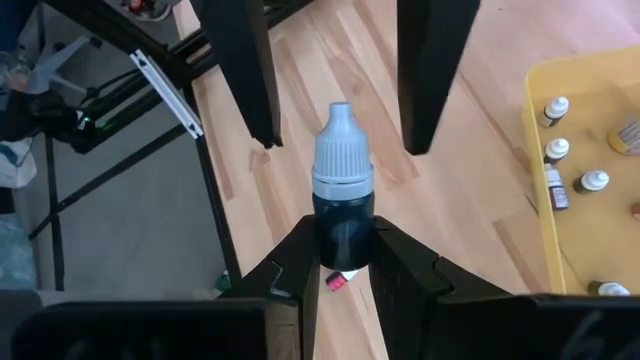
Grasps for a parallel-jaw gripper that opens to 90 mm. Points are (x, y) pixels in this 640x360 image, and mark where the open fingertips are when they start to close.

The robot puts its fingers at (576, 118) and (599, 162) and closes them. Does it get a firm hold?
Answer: No

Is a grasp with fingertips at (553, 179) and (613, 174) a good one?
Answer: Yes

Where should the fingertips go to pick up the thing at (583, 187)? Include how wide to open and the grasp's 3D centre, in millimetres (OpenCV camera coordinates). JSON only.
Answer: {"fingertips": [[570, 168], [599, 202]], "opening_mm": 40, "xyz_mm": [265, 8, 320]}

